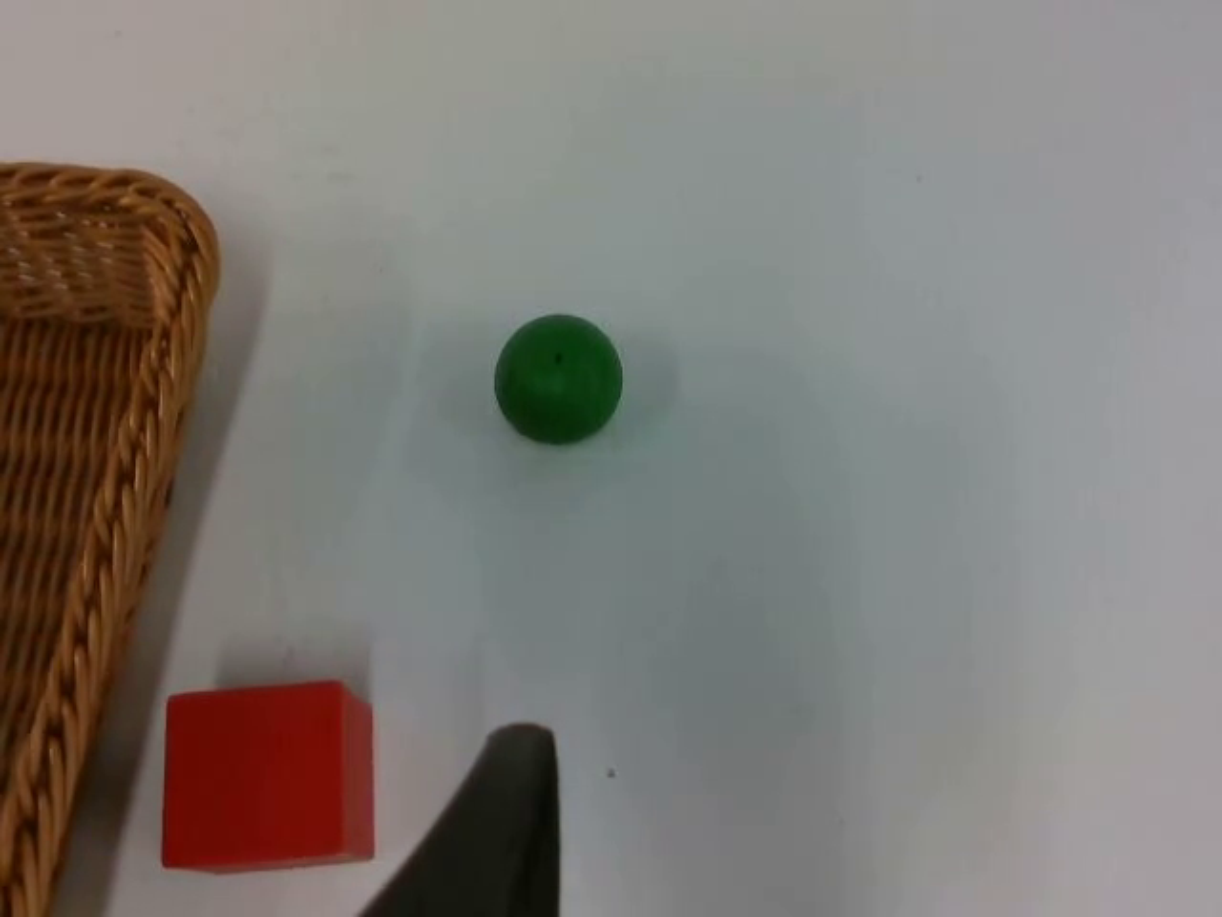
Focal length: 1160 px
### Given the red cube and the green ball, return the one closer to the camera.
the red cube

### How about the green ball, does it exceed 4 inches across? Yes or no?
no

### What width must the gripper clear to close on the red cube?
approx. 2.5 inches

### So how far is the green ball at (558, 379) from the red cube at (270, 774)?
approx. 6.0 inches

